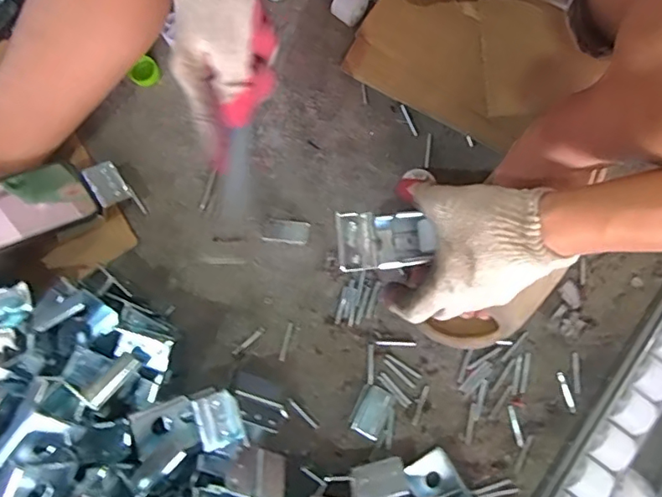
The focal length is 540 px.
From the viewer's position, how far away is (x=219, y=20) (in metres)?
0.366

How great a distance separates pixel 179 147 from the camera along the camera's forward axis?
22.41 inches

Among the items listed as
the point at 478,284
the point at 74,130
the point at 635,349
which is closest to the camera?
the point at 478,284

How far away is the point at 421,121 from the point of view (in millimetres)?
562

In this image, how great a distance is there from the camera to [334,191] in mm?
558

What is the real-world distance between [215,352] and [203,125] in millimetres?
235

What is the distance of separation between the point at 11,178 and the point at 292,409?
1.141ft

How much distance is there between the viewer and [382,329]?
53.7 centimetres

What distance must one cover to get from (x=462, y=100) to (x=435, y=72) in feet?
0.145

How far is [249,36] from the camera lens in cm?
37.7

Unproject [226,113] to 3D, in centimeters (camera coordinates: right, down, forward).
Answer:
(-8.0, -10.5, 41.0)

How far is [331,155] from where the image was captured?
1.853 ft

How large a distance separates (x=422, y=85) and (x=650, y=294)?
12.41 inches

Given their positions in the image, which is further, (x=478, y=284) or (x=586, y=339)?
(x=586, y=339)

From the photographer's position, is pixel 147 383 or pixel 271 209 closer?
pixel 147 383

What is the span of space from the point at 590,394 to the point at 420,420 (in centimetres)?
16.6

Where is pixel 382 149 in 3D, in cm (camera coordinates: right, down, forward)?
(5.6, -10.6, 56.5)

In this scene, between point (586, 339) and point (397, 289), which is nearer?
point (397, 289)

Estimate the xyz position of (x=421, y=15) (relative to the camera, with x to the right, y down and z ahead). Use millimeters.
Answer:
(101, -258, 575)

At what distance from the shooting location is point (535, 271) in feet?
1.268

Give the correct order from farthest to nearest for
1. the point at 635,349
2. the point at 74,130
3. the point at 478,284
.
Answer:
the point at 74,130 > the point at 635,349 > the point at 478,284

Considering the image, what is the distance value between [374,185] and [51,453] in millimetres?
366

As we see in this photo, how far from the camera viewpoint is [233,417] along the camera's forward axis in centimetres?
46.6
